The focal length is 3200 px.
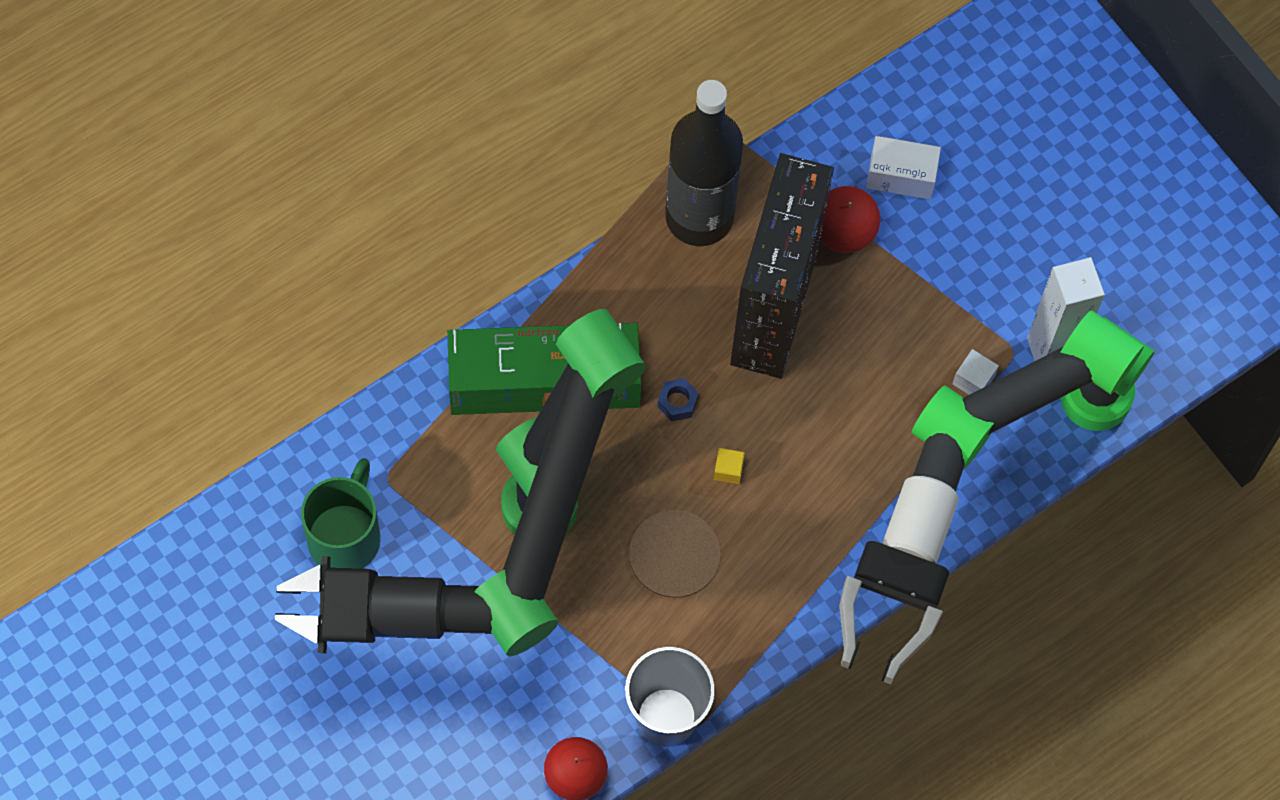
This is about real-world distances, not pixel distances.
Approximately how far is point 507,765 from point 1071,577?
1.007 m

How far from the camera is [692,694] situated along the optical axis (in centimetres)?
330.0

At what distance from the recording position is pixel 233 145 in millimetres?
4209

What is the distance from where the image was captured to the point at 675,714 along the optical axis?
10.874ft

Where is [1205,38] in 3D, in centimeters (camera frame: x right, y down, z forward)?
(60.9, -38.9, 344.7)

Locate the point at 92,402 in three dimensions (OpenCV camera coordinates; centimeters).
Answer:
(-69.7, 0.3, 407.6)

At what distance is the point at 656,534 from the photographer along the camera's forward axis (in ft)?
11.101

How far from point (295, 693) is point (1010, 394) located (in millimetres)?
801

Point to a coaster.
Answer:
[674, 553]

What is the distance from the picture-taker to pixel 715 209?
11.221 ft

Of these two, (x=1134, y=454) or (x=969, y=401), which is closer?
(x=969, y=401)

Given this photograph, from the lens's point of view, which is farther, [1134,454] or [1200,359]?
[1134,454]

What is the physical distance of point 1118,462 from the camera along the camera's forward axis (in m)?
4.080

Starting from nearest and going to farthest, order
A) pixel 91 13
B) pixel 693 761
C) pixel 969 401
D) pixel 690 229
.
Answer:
pixel 969 401 < pixel 690 229 < pixel 693 761 < pixel 91 13

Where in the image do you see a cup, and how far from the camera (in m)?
[669, 694], 3.322 m

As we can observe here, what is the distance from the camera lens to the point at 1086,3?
362.7cm

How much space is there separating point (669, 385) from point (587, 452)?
355 millimetres

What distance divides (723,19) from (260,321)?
0.747 metres

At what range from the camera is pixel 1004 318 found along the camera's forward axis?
3.487 metres
